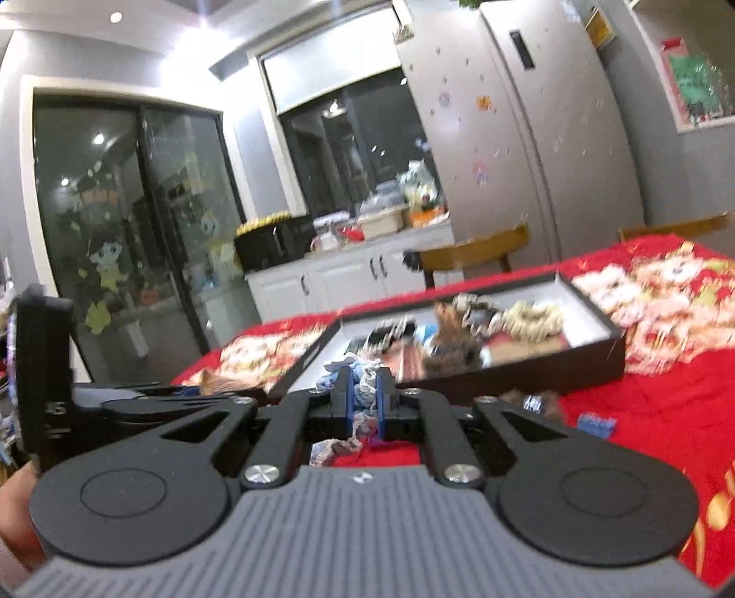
Input: Estimate the distance between the camera and point (392, 122). Round it. Tell me briefly.
Output: Looking through the camera, point (392, 122) is about 213 centimetres away.
Input: In this photo, does point (349, 40) lie less than 90 centimetres from the point the shot was taken from?
Output: No.
Input: Find the distance between point (500, 412) and the camera. Round it. Use a full sentence.
Output: The estimated depth of point (500, 412) from the camera is 8 centimetres.
Input: Camera-to-point (369, 304) range? Round it. Tell me briefly.
Output: The distance from the camera to point (369, 304) is 68 centimetres.
